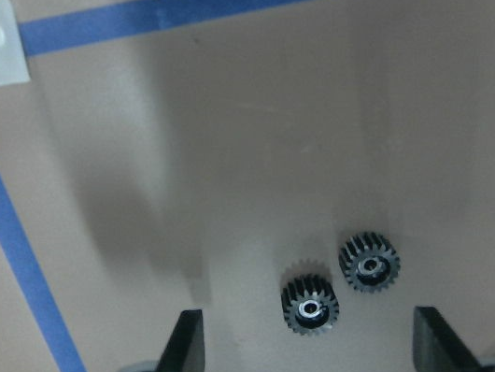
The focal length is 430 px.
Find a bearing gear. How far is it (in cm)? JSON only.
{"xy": [369, 261], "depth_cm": 16.8}
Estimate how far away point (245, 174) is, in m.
0.157
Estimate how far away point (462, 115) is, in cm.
15.8
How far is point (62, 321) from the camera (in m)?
0.169
